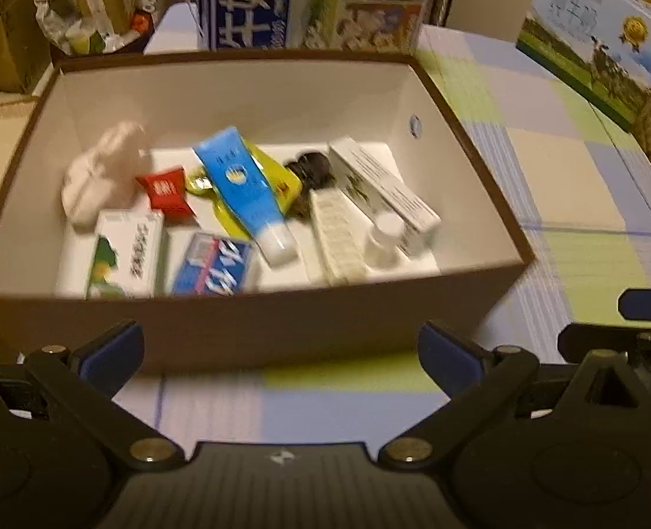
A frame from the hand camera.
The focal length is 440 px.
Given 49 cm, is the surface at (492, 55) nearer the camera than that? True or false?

False.

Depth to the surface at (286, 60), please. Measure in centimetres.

36.4

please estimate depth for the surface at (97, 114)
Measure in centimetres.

36.3

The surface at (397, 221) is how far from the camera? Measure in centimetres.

35.2

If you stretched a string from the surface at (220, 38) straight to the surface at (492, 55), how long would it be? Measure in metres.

0.489

